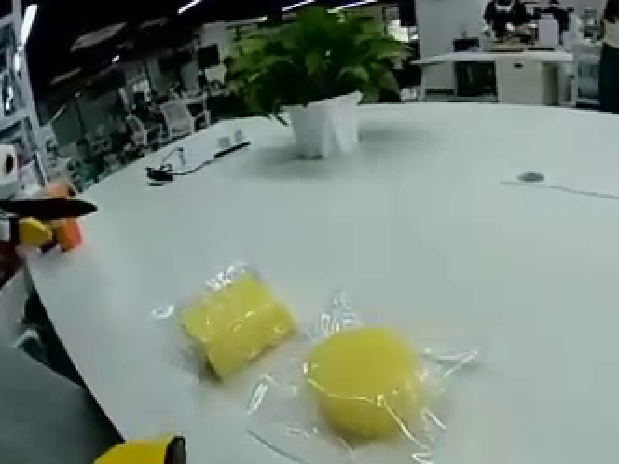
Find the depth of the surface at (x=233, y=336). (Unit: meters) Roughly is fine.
The depth is 0.33 m.
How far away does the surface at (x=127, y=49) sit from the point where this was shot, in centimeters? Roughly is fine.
It's roughly 556 cm from the lens.
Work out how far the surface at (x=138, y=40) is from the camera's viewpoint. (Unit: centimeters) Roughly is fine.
The surface at (x=138, y=40) sits about 562 cm away.
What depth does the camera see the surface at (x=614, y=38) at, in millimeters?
Somewhere near 1774 mm.
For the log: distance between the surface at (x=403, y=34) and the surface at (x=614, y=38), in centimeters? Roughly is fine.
413 cm
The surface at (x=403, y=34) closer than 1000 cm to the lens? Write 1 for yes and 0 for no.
1
